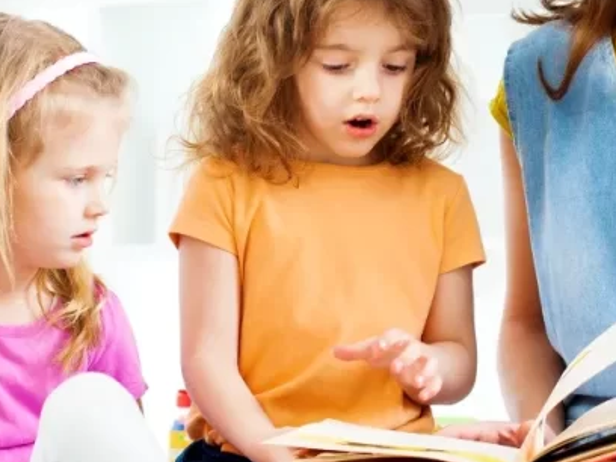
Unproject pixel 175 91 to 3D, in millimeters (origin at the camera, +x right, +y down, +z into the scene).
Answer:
(-224, -237, 2491)

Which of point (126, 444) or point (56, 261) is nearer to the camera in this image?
point (126, 444)

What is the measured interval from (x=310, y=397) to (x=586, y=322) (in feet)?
0.91

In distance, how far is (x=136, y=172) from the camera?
2.47m

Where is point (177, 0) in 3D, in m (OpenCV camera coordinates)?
(-0.21, -0.37, 2.36)

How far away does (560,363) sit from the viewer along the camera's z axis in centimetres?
148

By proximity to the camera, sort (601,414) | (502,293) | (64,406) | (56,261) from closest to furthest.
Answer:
(601,414)
(64,406)
(56,261)
(502,293)

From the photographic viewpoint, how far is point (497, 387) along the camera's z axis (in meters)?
2.43

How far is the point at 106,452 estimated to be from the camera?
115 cm

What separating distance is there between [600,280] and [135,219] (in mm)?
1248

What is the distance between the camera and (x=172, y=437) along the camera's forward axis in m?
2.14

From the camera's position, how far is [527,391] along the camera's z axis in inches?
56.6

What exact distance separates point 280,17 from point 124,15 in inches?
39.4

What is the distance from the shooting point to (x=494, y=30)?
2.36 meters

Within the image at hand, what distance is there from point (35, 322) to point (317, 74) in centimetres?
38

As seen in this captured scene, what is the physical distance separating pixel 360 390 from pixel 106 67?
0.43m

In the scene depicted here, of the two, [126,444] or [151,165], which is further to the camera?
[151,165]

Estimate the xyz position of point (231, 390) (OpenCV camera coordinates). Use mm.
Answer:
(-72, 150, 1407)

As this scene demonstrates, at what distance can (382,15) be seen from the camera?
59.0 inches

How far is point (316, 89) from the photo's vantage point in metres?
1.48

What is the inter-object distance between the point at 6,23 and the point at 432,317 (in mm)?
535

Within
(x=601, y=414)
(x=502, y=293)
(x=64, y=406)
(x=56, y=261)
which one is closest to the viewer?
(x=601, y=414)

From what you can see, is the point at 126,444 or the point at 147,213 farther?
the point at 147,213
